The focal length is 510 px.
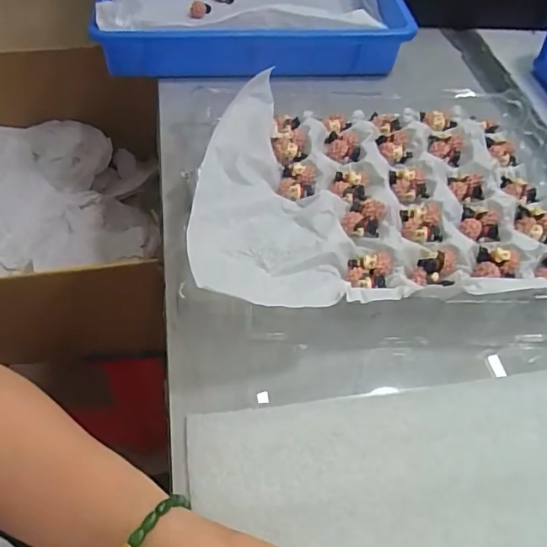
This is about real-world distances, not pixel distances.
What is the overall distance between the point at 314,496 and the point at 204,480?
70 mm

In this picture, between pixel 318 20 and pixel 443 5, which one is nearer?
pixel 318 20

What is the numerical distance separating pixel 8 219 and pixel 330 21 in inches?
19.50

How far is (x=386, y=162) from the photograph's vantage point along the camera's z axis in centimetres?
48.2

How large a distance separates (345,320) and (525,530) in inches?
6.82

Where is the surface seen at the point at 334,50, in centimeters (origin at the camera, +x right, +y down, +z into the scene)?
(6.7, -25.6, 58.3)

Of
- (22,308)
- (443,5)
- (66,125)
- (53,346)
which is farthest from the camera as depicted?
(66,125)

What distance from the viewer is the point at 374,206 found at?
42.6 cm

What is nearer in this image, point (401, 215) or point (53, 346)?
point (401, 215)

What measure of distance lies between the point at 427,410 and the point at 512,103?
34.2 centimetres

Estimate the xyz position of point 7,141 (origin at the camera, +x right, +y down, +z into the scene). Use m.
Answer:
(-0.414, -0.206, 0.749)

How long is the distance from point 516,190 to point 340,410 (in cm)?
25.9

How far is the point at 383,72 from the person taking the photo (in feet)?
2.058

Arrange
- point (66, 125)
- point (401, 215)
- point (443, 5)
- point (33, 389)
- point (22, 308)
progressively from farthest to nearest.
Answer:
point (66, 125) → point (443, 5) → point (22, 308) → point (401, 215) → point (33, 389)

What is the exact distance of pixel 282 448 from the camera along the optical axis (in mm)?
347

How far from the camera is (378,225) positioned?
0.426 metres

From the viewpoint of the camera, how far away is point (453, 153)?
0.491 m

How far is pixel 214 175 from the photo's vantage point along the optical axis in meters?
0.431

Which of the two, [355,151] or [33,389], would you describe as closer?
[33,389]

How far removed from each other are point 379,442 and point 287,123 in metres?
0.309

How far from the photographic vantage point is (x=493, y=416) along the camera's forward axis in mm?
377

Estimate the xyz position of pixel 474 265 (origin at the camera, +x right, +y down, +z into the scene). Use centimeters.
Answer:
(15.5, -0.7, 41.7)

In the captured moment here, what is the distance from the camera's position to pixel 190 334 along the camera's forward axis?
0.396m
